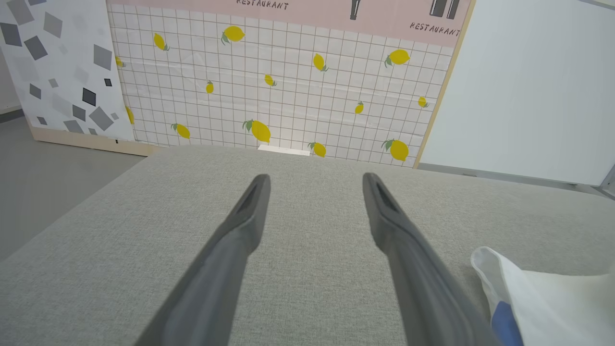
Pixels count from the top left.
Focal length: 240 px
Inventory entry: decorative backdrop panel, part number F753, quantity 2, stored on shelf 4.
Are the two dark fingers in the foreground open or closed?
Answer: Open
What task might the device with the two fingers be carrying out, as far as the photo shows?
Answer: Unclear; possibly handling the white item
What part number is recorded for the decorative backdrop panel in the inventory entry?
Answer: F753
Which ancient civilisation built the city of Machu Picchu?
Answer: Machu Picchu was built by the Inca civilisation in the fifteenth century.
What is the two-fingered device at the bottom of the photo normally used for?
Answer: Grasping and holding objects
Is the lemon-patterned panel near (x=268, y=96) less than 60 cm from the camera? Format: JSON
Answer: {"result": false}
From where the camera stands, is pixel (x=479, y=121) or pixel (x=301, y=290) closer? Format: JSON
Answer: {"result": "pixel (x=301, y=290)"}
